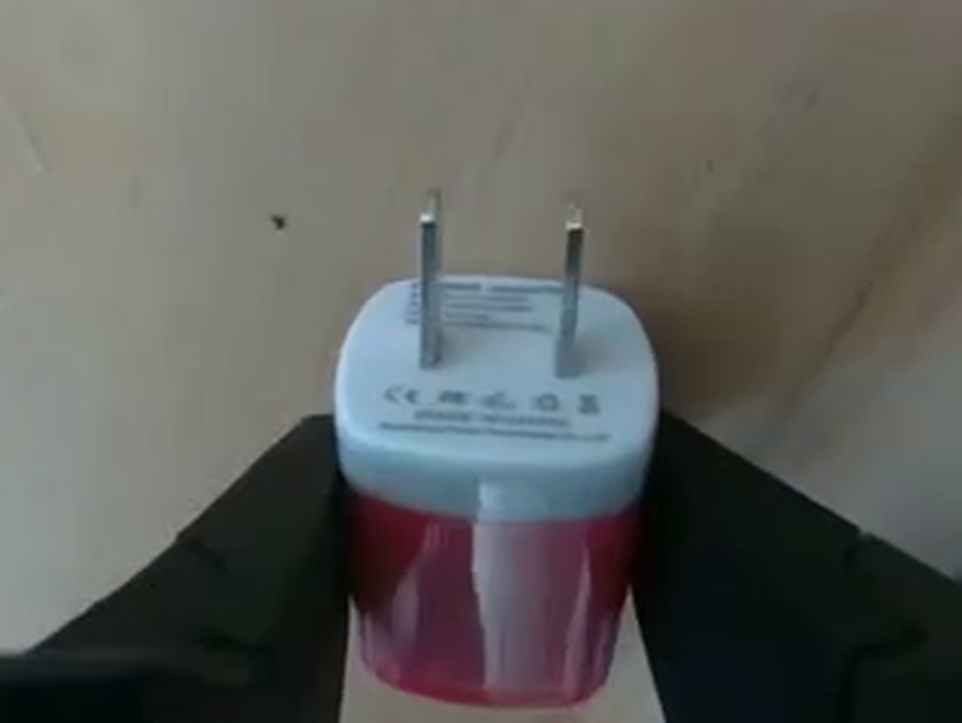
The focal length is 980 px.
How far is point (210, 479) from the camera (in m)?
0.13
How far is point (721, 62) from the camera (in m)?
0.09
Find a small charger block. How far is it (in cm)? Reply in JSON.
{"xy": [494, 370], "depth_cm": 9.0}
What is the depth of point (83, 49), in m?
0.10
